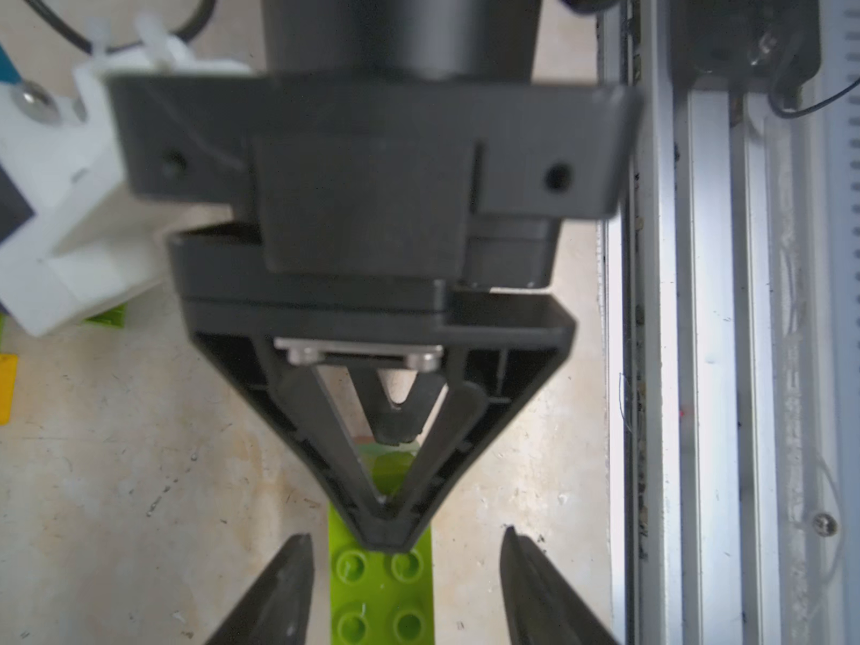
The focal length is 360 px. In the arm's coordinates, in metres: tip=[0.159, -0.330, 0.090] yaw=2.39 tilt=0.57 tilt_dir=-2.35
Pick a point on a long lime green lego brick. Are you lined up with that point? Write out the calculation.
Long lime green lego brick: at (380, 585)
Going straight down, the gripper lands at: (399, 539)
Offset right in the image ≈ -0.006 m
Offset up in the image ≈ -0.018 m
Image right, in the arm's axes = (cos(yaw), sin(yaw)) = (cos(2.39), sin(2.39)) = (-0.731, 0.683)
Image up, in the arm's axes = (-sin(yaw), cos(yaw)) = (-0.683, -0.731)
Move = offset right * image right + offset up * image up = -0.006 * (-0.731, 0.683) + (-0.018) * (-0.683, -0.731) = (0.017, 0.009) m
Target = tip + move = (0.159, -0.330) + (0.017, 0.009) = (0.176, -0.321) m
Length of the move = sqrt(0.017^2 + 0.009^2) = 0.019 m
Lined up (within 0.02 m)? 0.019 < 0.02, so yes
